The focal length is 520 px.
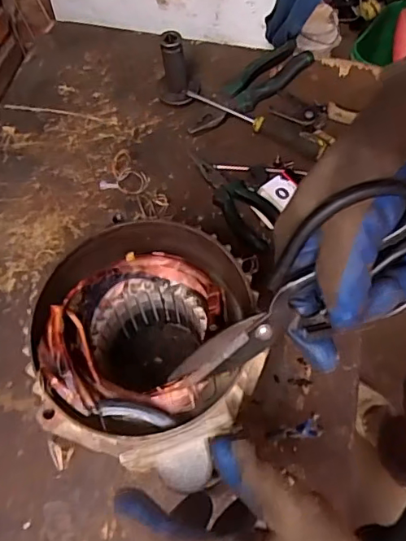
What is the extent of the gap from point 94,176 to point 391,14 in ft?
3.694

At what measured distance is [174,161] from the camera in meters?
0.610

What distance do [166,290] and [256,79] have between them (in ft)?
1.144

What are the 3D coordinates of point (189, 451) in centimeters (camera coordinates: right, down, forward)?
(-0.8, 11.3, 34.6)

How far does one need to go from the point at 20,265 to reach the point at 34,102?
9.03 inches

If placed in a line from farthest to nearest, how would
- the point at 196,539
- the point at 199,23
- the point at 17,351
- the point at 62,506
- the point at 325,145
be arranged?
the point at 199,23
the point at 325,145
the point at 17,351
the point at 62,506
the point at 196,539

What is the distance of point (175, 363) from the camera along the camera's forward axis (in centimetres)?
51.9

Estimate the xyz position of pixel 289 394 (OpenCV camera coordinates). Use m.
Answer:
(0.083, 0.116, 0.505)

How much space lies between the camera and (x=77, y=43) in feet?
2.258

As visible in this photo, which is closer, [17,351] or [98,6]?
[17,351]

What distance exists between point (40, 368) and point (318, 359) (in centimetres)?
17.8

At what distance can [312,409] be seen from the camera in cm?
49.7

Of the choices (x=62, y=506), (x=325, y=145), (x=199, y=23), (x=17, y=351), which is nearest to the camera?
(x=62, y=506)

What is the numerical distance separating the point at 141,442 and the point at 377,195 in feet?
0.668

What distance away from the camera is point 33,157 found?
2.035 ft

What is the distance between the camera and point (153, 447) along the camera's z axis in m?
0.336

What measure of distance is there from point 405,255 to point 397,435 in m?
0.942

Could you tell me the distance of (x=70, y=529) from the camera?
0.471 metres

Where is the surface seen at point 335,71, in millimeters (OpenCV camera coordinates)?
(175, -263, 647)

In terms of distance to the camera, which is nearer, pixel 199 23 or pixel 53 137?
pixel 53 137

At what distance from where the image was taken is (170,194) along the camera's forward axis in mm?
588

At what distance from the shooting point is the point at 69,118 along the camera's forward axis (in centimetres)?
64.1

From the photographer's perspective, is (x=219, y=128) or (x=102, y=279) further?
(x=219, y=128)
